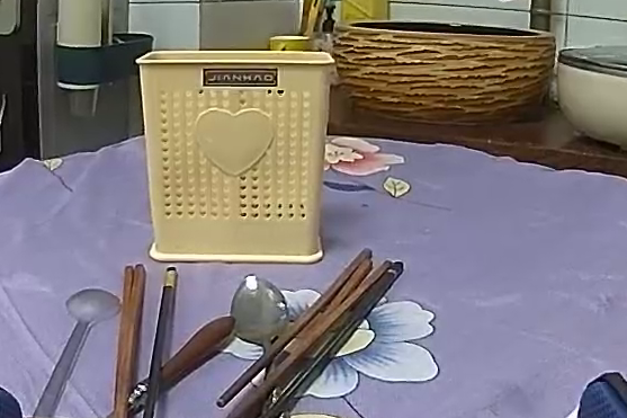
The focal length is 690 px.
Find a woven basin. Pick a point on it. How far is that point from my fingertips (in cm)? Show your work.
Where the fingertips would meet: pixel (307, 377), depth: about 12.9 cm
Woven basin: pixel (412, 71), depth: about 102.3 cm
Ahead = object depth - fingertip depth = 102.3 - 12.9 = 89.4 cm
Right of the fingertips: about 16.5 cm
Down from the fingertips: about -20.9 cm
Total distance = sqrt(ahead^2 + right^2 + down^2) = sqrt(89.4^2 + 16.5^2 + (-20.9)^2) = 93.3 cm
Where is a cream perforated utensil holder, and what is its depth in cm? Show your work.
Location: (236, 126)
Edge pixels: (146, 156), (323, 156)
Size in the image = 323 - 146 = 177 px
Physical size: about 13.0 cm
Distance from the camera = focal length * physical size / size in the image = 690 * 13.0 / 177 = 50.7 cm
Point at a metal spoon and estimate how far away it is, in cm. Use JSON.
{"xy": [256, 310], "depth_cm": 41.8}
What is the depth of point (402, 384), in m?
0.362
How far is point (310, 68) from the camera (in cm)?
48.5
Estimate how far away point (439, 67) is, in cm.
100.6
